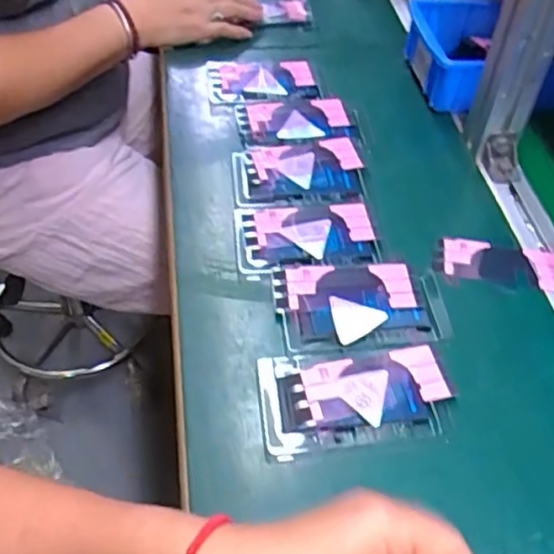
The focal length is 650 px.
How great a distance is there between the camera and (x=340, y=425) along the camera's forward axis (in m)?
0.44

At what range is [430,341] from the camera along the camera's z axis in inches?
19.27

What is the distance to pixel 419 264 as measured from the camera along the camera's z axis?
535mm

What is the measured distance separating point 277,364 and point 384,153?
26.9 cm

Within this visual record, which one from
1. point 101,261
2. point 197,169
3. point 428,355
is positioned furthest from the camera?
point 101,261

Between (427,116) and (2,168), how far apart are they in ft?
1.63

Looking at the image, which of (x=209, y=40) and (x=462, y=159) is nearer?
(x=462, y=159)

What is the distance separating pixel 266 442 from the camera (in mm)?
432

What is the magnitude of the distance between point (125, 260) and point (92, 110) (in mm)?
186

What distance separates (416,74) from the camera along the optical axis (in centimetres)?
68.7

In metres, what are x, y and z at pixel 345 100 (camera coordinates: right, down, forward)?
(0.073, -0.186, 0.676)

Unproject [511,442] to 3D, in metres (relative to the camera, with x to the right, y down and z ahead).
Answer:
(0.160, 0.113, 0.442)

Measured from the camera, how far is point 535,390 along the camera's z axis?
0.47 metres

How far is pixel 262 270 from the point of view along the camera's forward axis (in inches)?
20.72

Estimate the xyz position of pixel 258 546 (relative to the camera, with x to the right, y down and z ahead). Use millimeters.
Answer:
(-9, 127, 311)

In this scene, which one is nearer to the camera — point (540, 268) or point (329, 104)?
point (540, 268)

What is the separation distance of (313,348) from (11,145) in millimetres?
486

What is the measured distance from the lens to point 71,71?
0.69 meters

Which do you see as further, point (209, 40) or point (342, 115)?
point (209, 40)

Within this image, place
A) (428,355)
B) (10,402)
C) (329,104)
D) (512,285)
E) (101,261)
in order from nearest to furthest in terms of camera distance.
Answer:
1. (428,355)
2. (512,285)
3. (329,104)
4. (101,261)
5. (10,402)

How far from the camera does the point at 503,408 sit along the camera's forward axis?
45.9 cm

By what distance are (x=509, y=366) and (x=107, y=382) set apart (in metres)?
0.87
